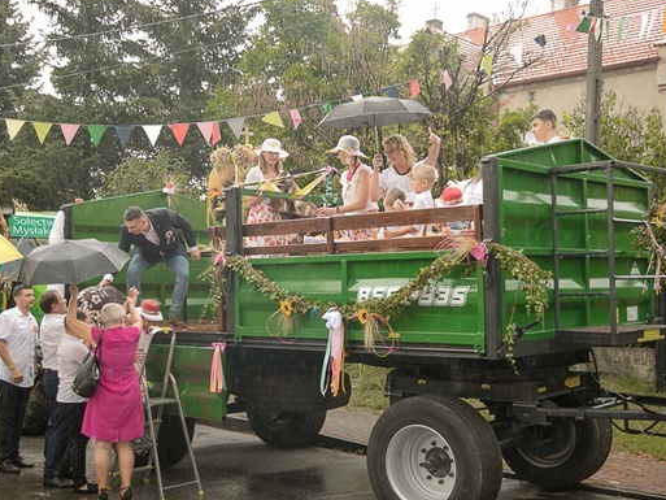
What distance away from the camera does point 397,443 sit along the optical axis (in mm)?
6167

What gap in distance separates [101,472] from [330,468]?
2453 millimetres

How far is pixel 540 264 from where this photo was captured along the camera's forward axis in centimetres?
602

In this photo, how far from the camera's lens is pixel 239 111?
2156cm

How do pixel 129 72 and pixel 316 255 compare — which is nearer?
pixel 316 255

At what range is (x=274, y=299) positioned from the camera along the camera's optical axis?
6702 mm

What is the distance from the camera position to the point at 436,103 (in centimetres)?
1517

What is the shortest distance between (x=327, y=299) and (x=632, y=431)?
241 centimetres

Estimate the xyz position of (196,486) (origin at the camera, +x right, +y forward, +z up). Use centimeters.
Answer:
(-121, 760, -211)

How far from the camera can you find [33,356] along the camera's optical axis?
8.23m

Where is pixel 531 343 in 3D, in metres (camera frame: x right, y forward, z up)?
(1.32, 5.74, -0.62)

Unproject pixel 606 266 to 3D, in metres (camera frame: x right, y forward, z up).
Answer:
(2.09, 6.61, -0.13)

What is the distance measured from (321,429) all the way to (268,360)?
283 cm

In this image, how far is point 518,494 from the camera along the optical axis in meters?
7.27

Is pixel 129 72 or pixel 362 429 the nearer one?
pixel 362 429

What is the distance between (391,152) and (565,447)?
9.93 feet

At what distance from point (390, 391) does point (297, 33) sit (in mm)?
19370

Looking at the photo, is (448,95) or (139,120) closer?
(448,95)

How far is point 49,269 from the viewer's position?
712cm

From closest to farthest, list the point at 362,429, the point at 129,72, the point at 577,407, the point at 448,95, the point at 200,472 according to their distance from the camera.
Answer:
1. the point at 577,407
2. the point at 200,472
3. the point at 362,429
4. the point at 448,95
5. the point at 129,72

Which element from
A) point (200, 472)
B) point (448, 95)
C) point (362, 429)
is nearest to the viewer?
point (200, 472)

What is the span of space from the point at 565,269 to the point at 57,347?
442 cm

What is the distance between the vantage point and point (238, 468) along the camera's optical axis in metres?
8.39
